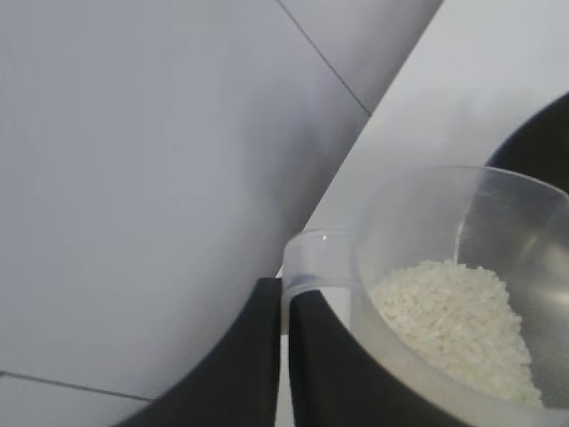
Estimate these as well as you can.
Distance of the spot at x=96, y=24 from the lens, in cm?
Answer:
It's 33.6 centimeters away.
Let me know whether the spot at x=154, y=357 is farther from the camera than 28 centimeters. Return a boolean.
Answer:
True
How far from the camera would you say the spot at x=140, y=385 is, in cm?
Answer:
The camera is 44.7 centimeters from the spot at x=140, y=385.
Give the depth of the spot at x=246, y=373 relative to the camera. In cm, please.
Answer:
That's 7.4 centimeters.
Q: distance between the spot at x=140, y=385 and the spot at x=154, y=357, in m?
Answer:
Best guess: 0.030 meters.
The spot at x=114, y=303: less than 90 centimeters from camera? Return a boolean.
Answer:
True
